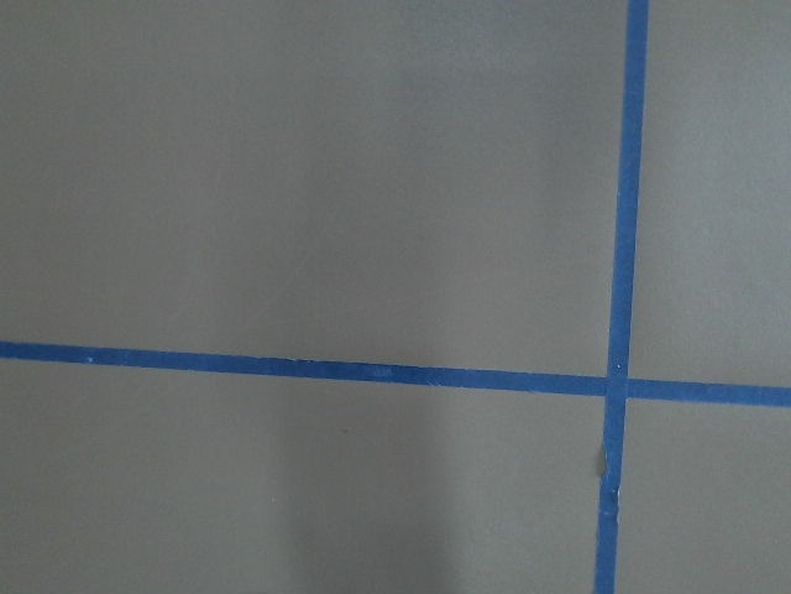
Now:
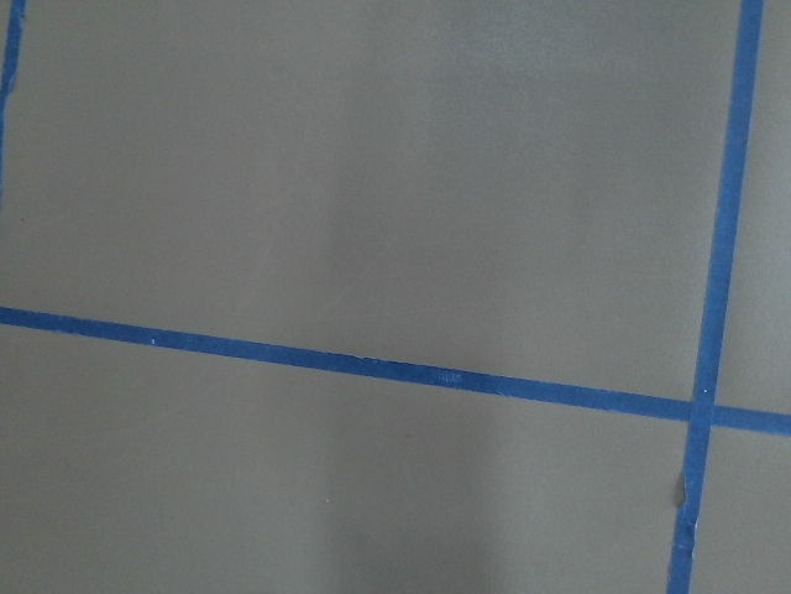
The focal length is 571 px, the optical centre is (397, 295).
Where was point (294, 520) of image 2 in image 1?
[243, 521]
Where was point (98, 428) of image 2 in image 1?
[43, 449]
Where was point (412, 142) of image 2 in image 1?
[327, 148]
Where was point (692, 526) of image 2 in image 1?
[615, 493]
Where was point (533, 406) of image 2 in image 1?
[461, 393]
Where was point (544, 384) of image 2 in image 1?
[470, 371]
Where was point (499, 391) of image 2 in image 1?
[429, 381]
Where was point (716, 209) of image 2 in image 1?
[617, 194]
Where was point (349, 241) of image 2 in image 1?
[274, 248]
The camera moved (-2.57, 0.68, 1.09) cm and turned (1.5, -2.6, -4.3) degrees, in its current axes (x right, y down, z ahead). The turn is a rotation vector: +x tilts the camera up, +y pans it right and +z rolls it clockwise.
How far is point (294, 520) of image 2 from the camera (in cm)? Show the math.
Match in image 1: (243, 521)
Lens distortion: small
Corrected for the turn = (243, 521) rotated by (-1.5, 2.6, 4.3) degrees = (252, 524)
Shift in x = 252 − 294 = -42 px
Pixels from centre = 252 − 397 = -145 px
Depth = (focal length × move right − pixels from centre × move ahead) ÷ shift = (571 × (-2.57) − (-145) × 1.09) ÷ (-42) = (-1467.47 − (-158.05)) ÷ (-42) = -1309.42 ÷ (-42) = 31.2 cm
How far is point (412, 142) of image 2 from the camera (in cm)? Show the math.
Match in image 1: (327, 148)
Lens distortion: small
Corrected for the turn = (327, 148) rotated by (-1.5, 2.6, 4.3) degrees = (364, 161)
Shift in x = 364 − 412 = -48 px
Pixels from centre = 364 − 397 = -33 px
Depth = (focal length × move right − pixels from centre × move ahead) ÷ shift = (571 × (-2.57) − (-33) × 1.09) ÷ (-48) = (-1467.47 − (-35.97)) ÷ (-48) = -1431.5 ÷ (-48) = 29.8 cm
